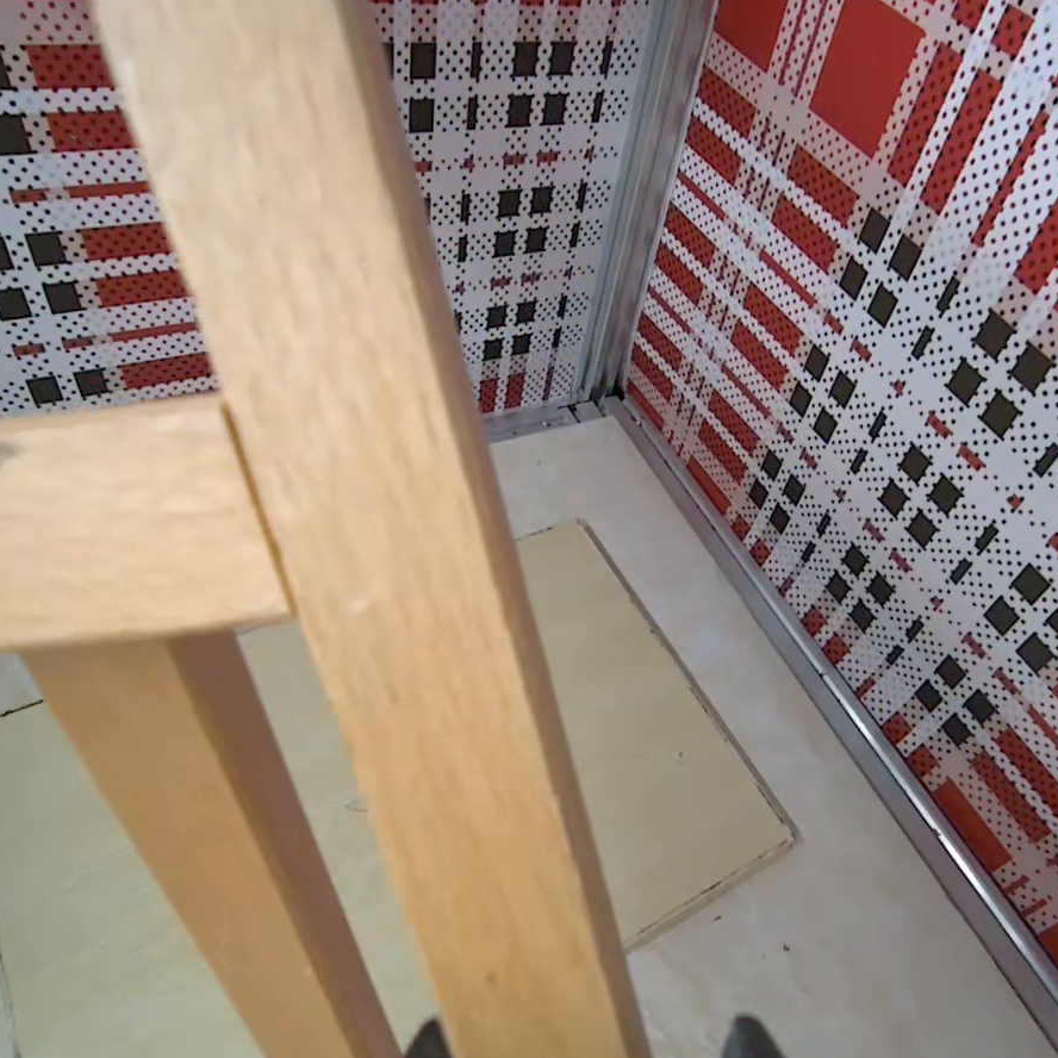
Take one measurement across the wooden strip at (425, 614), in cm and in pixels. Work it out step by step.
Actual size: about 1.9 cm
Edge pixels: (314, 652), (521, 582)
Size in the image = sqrt((521 - 314)^2 + (652 - 582)^2) = 219 px
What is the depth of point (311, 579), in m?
0.07
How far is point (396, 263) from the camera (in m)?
0.06
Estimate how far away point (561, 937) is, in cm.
7.6
